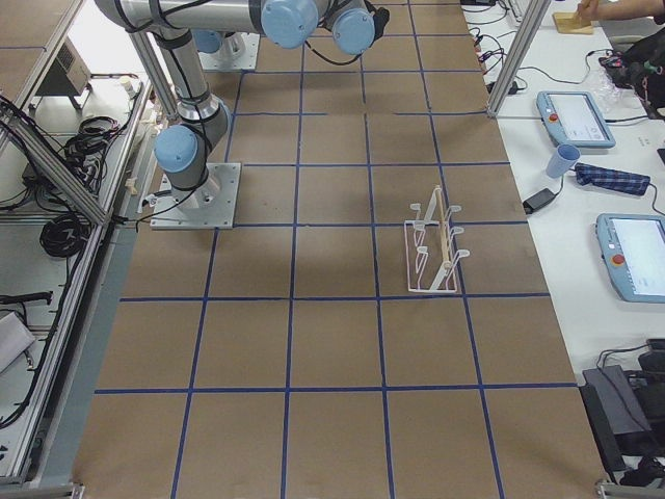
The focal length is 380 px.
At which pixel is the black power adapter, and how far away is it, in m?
(543, 197), 1.299 m
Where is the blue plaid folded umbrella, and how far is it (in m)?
(637, 184), 1.304 m
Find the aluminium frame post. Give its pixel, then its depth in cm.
(513, 63), 121.8 cm
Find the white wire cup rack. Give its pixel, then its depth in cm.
(432, 257), 111.8 cm
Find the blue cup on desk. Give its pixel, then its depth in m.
(565, 155), 1.308 m
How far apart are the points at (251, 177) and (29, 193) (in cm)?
154.2
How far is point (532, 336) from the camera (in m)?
1.00
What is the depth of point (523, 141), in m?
1.45
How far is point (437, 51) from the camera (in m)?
1.62
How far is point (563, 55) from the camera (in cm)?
170.8
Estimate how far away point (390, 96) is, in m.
1.46
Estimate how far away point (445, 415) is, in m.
0.91
